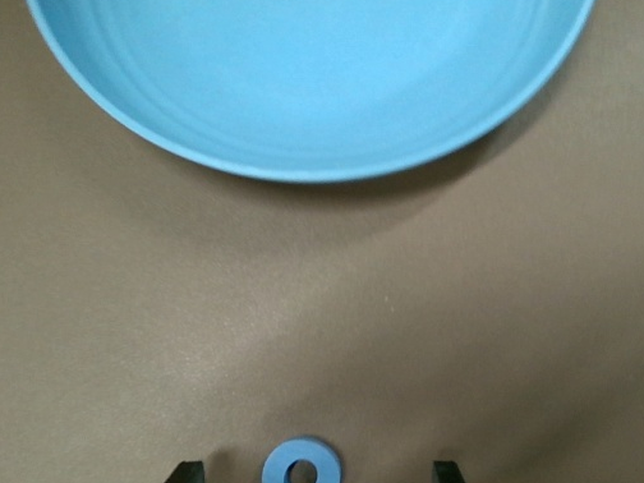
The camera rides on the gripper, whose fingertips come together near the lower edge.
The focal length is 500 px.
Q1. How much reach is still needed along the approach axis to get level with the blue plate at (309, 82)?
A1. 3.0cm

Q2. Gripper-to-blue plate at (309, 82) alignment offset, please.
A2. left by 0.4cm; up by 13.8cm

